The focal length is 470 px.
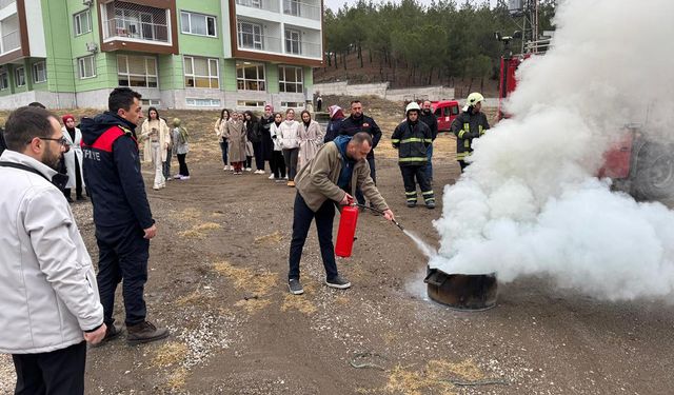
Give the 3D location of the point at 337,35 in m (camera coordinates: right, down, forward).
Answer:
(0.06, -18.57, 53.81)

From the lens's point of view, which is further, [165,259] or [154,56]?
[154,56]

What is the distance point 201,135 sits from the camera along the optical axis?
19.5 m

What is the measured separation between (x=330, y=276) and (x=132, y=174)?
2.29 metres

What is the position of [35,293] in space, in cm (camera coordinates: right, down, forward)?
(-128, 41, 200)

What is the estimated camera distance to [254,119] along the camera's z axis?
11625 millimetres

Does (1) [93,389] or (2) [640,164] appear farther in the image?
(2) [640,164]

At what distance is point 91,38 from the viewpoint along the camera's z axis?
2491 centimetres

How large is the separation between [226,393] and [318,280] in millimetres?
2057

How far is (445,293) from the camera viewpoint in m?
4.36

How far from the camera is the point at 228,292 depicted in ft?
15.9

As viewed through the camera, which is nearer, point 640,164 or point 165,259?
point 165,259

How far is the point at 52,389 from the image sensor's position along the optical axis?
6.92 ft

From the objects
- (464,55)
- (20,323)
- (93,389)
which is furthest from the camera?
(464,55)

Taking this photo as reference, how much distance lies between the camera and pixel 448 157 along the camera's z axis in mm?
16484

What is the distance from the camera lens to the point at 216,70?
2789 cm

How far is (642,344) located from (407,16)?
6049cm

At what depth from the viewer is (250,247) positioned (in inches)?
250

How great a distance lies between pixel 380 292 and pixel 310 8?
30456 millimetres

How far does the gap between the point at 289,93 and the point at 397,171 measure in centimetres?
1989

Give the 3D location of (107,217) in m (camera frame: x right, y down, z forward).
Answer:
(-1.74, 0.15, 3.57)

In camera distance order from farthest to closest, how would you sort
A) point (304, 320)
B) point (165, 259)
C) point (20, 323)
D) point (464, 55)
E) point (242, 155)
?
point (464, 55), point (242, 155), point (165, 259), point (304, 320), point (20, 323)

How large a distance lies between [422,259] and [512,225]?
1690mm
